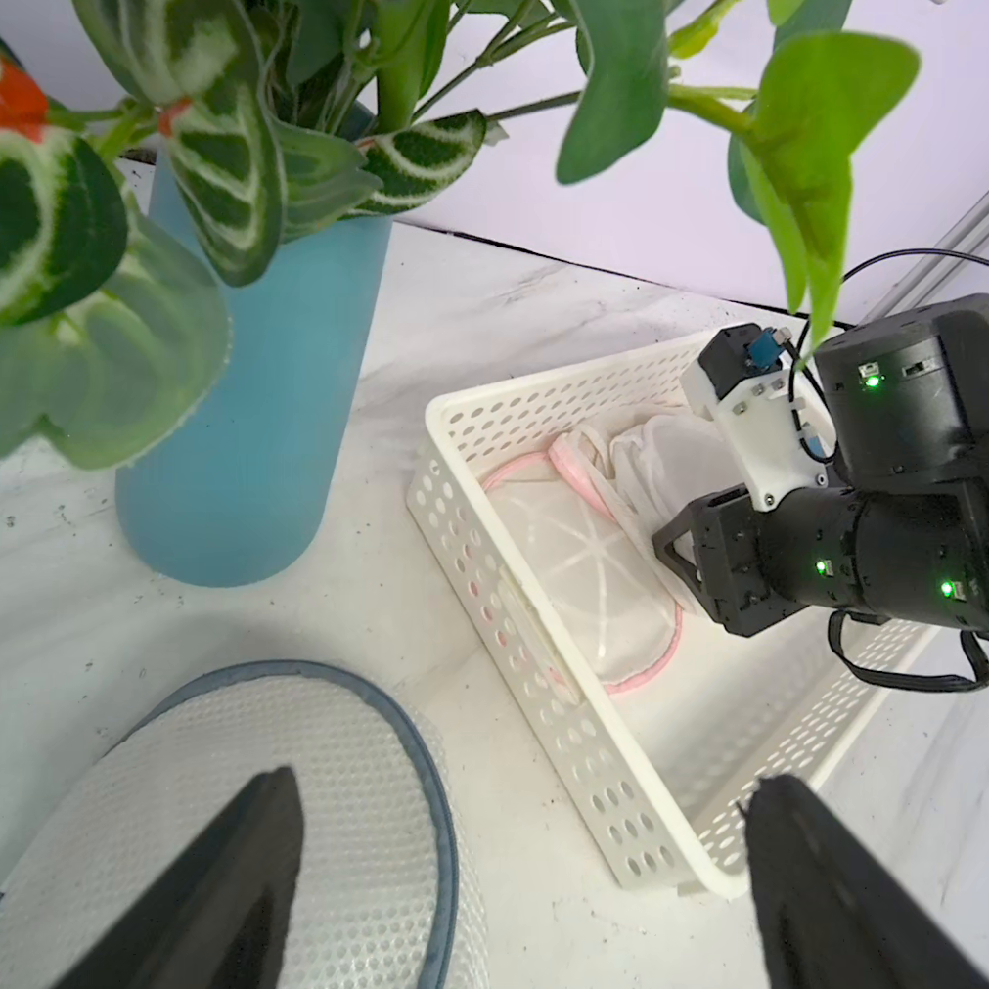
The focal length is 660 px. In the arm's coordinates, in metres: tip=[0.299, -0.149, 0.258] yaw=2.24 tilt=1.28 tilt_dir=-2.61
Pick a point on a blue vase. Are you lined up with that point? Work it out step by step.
Blue vase: at (227, 492)
Where the gripper would land, going straight down: (323, 972)
Error right in the image ≈ -0.072 m
Error up in the image ≈ 0.149 m
Image right, in the arm's axes = (cos(yaw), sin(yaw)) = (cos(2.24), sin(2.24)) = (-0.620, 0.784)
Image up, in the arm's axes = (-sin(yaw), cos(yaw)) = (-0.784, -0.620)
Move = error right × image right + error up × image up = -0.072 × (-0.620, 0.784) + 0.149 × (-0.784, -0.620) = (-0.072, -0.149) m
New position = tip + move = (0.299, -0.149) + (-0.072, -0.149) = (0.227, -0.298) m
Distance to move = √((-0.072)² + (-0.149)²) = 0.165 m
Lined up (within 0.02 m)? 0.165 ≥ 0.02, so no
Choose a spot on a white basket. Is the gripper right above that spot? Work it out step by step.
White basket: at (709, 753)
Where the gripper would land, going straight down: (323, 972)
Error right in the image ≈ 0.221 m
Error up in the image ≈ 0.122 m
Image right, in the arm's axes = (cos(yaw), sin(yaw)) = (cos(2.24), sin(2.24)) = (-0.620, 0.784)
Image up, in the arm's axes = (-sin(yaw), cos(yaw)) = (-0.784, -0.620)
Move = error right × image right + error up × image up = 0.221 × (-0.620, 0.784) + 0.122 × (-0.784, -0.620) = (-0.233, 0.098) m
New position = tip + move = (0.299, -0.149) + (-0.233, 0.098) = (0.066, -0.051) m
Distance to move = √((-0.233)² + 0.098²) = 0.253 m
Lined up (within 0.02 m)? 0.253 ≥ 0.02, so no
